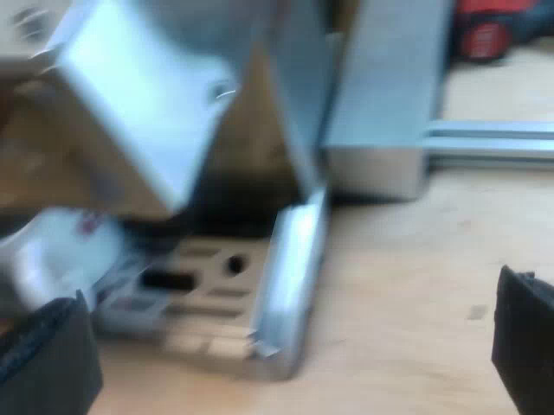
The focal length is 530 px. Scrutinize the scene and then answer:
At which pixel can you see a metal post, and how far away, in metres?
(381, 94), 0.448 metres

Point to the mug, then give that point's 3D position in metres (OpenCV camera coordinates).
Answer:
[56,252], at (-0.172, 0.027, 0.402)

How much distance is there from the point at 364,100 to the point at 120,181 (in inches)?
10.62

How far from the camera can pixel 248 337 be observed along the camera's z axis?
0.394m

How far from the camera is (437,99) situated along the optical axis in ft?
1.610

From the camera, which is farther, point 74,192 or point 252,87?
point 252,87

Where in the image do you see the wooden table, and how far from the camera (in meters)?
[408, 284], 0.444 meters

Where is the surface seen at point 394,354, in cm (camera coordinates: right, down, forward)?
(8.6, 10.9, 41.9)

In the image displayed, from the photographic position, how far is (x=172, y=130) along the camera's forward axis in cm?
23.7

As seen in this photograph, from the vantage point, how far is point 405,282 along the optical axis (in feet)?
1.462

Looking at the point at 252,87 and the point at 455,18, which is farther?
the point at 455,18

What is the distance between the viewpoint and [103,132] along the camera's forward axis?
0.205 m

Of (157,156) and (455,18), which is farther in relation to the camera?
(455,18)

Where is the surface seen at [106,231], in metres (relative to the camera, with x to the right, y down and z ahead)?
(-0.151, 0.012, 0.449)

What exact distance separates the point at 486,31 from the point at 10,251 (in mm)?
447

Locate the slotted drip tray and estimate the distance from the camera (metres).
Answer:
(216, 302), 0.414 metres

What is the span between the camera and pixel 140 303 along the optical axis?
1.424 feet

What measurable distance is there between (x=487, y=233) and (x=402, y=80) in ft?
0.485

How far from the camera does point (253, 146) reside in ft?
1.266

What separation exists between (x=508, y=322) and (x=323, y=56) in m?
0.369

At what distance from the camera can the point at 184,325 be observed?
41.1cm
